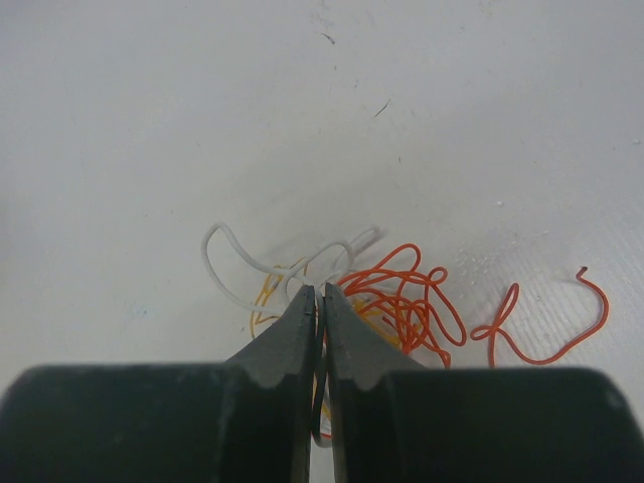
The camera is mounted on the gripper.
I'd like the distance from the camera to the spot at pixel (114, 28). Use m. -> 0.336 metres
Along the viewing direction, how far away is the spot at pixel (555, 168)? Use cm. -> 20.3 centimetres
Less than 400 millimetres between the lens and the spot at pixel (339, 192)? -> Yep
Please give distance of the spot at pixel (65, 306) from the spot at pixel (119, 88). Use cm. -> 17.9 centimetres
